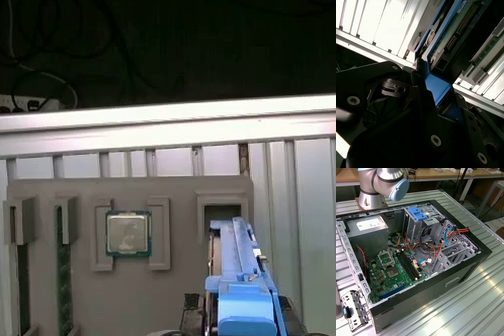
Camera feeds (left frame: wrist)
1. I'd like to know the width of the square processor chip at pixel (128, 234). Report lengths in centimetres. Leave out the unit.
3.6
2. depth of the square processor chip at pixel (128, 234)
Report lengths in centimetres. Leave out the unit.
32.5
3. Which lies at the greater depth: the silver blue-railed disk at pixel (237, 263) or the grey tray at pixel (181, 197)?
grey tray
